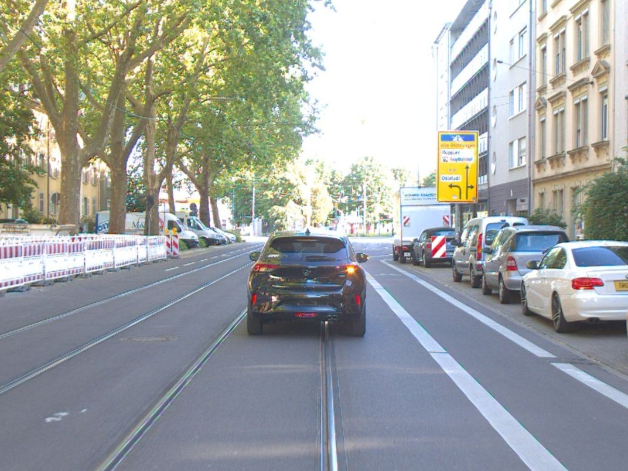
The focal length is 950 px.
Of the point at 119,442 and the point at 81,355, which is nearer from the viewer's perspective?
the point at 119,442

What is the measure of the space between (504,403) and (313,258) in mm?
5108

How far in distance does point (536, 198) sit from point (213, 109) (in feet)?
83.5

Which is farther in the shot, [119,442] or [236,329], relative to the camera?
[236,329]

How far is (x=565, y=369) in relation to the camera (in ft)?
35.3

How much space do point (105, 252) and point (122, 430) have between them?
25276 millimetres

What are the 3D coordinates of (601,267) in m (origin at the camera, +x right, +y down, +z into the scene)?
(4.33, 0.46, 14.06)

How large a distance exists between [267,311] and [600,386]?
477 centimetres

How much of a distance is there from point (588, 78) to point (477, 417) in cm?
3215

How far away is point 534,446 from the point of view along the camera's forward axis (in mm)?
6630

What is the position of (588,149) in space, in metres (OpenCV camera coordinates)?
(11.01, -3.30, 37.53)

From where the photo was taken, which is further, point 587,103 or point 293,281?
point 587,103

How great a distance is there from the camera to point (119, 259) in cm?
3387

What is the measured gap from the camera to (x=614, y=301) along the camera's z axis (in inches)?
549

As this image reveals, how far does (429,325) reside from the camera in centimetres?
1510

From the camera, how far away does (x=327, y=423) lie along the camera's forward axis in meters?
7.47

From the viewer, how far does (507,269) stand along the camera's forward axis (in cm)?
1988

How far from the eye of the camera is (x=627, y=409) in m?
8.37

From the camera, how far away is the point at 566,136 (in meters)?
41.0

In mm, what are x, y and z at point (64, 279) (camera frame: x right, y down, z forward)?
(-6972, 1158, 26774)

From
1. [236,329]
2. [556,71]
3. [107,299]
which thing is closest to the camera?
[236,329]

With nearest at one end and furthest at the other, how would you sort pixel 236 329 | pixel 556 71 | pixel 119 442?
1. pixel 119 442
2. pixel 236 329
3. pixel 556 71

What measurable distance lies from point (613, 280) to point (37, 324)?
8.86m
